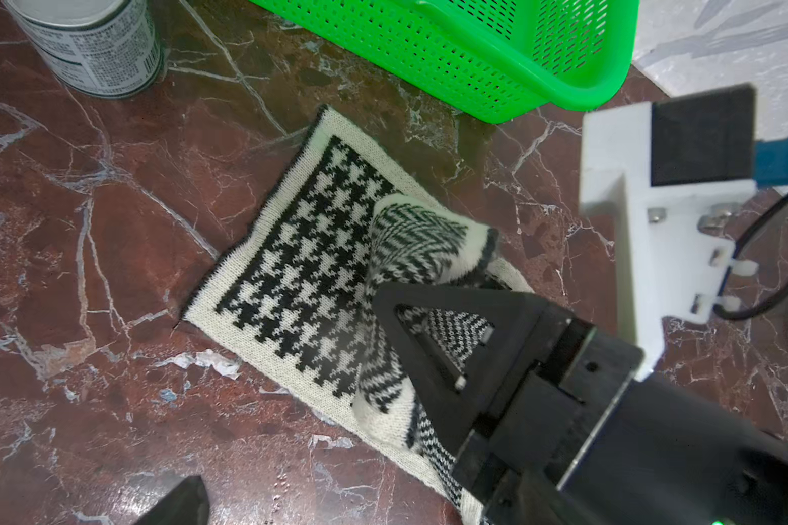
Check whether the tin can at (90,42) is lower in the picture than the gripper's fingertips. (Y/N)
N.
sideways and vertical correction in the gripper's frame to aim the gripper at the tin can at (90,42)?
Left by 15.2 cm and up by 12.4 cm.
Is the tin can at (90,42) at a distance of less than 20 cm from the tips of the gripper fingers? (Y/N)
N.
